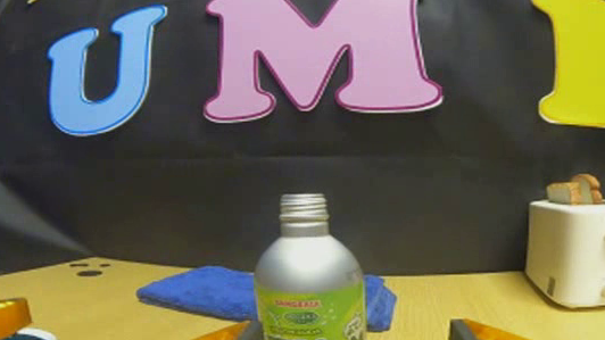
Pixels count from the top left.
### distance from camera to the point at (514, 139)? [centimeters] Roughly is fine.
49cm

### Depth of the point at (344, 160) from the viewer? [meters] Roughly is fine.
0.55m

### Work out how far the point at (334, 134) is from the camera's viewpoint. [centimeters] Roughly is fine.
55cm

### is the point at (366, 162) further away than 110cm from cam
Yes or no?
no

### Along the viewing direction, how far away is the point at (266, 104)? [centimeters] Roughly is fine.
57cm

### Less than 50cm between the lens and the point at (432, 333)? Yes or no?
yes

